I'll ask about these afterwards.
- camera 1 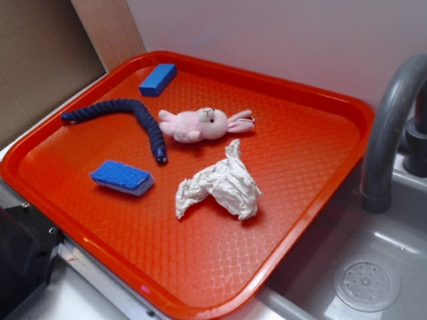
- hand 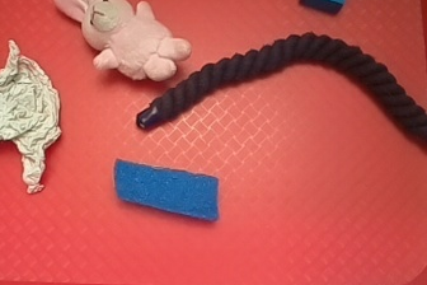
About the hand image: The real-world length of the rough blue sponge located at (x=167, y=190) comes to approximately 6.7 centimeters.
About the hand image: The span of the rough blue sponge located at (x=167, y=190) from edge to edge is 2.8 centimeters.
